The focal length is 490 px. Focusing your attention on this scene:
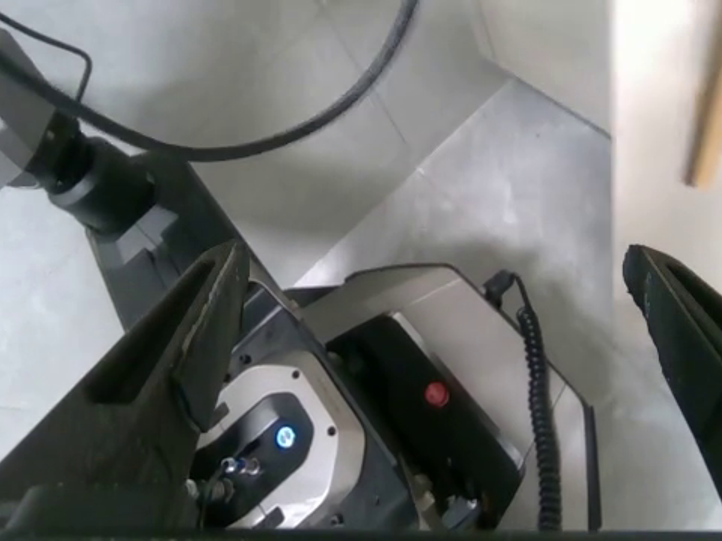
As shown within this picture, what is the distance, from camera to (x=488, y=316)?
732 millimetres

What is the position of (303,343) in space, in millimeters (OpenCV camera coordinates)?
(-50, 66, 448)

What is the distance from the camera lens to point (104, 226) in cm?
49.8

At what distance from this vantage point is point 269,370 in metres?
0.424

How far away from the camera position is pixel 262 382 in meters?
0.422

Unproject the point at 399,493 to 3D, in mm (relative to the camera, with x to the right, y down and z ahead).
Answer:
(32, 179, 392)

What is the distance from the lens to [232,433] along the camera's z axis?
1.354 feet

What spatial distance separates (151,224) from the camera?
50.5 centimetres

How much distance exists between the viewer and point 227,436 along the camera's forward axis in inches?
16.23

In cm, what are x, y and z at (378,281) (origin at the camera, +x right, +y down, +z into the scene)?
(3.1, 1.9, 79.2)

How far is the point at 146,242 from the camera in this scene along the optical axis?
0.500m

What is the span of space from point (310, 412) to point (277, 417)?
0.029m

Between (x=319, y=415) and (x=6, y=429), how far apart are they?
762 millimetres

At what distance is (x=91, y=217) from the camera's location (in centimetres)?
48.2

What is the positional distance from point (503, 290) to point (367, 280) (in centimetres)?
22.3
